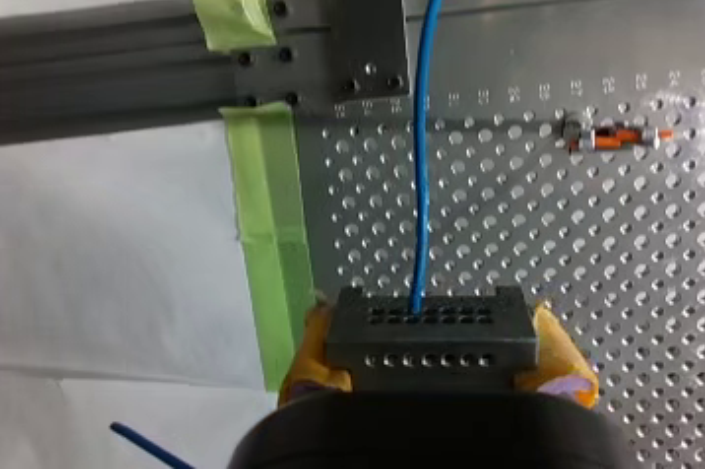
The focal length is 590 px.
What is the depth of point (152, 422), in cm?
49.5
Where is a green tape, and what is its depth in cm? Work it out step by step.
Position in the image: (258, 127)
Opposite edges: (244, 250), (306, 240)
Size in the image = sqrt((306 - 244)^2 + (250 - 240)^2) = 63 px
Actual size ≈ 4.9 cm
Distance = focal length * actual size / size in the image = 590 * 4.9 / 63 = 45.9 cm
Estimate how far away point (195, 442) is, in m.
0.49
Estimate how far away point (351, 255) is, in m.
0.43
